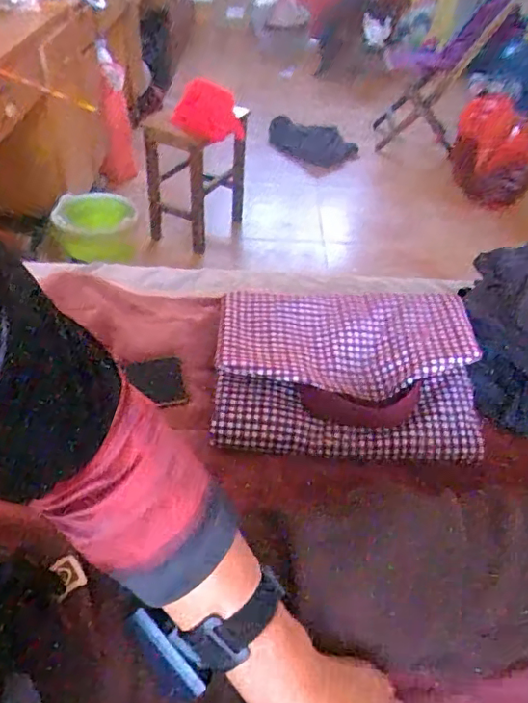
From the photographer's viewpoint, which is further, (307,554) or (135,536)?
(307,554)

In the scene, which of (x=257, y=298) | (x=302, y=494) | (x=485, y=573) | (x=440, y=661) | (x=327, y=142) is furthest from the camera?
(x=327, y=142)

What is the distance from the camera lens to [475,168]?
2.146 metres

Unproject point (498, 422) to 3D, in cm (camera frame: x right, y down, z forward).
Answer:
(27.2, 8.2, 64.5)

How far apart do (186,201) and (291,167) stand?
1.683ft

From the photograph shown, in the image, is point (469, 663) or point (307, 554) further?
point (307, 554)

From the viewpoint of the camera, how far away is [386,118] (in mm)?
2583

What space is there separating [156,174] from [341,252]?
0.783 meters

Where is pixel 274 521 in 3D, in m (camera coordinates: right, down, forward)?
(0.011, 0.186, 0.609)

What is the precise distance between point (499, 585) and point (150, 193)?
1927mm

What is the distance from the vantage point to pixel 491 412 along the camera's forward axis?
2.129ft

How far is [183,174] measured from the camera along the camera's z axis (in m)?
2.068

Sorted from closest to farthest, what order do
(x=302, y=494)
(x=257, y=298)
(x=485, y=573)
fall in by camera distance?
1. (x=485, y=573)
2. (x=302, y=494)
3. (x=257, y=298)

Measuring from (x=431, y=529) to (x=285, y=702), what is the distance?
1.009 ft

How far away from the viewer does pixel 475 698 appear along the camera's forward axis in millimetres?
481

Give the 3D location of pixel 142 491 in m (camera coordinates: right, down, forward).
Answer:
(-0.067, 0.077, 0.305)

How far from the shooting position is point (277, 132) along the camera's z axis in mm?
2336

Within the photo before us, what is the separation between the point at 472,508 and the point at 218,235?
6.472 feet

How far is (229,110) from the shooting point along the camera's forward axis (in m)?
2.012

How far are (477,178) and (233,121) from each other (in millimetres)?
972

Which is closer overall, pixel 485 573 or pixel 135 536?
pixel 135 536

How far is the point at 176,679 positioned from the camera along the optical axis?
0.356 m

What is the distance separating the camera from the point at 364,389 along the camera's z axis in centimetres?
66.4
